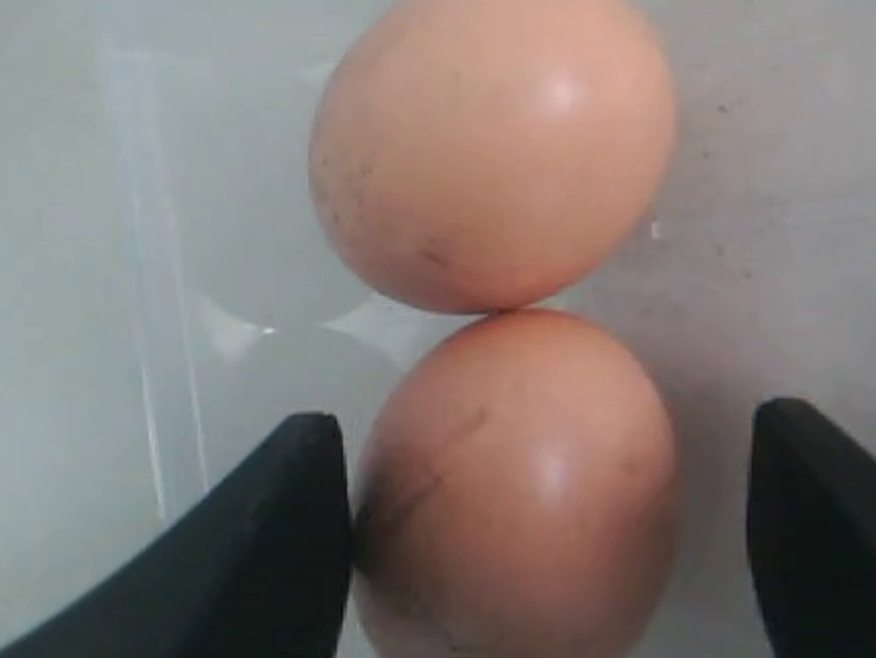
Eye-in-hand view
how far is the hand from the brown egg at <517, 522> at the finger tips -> About 0.6 inches
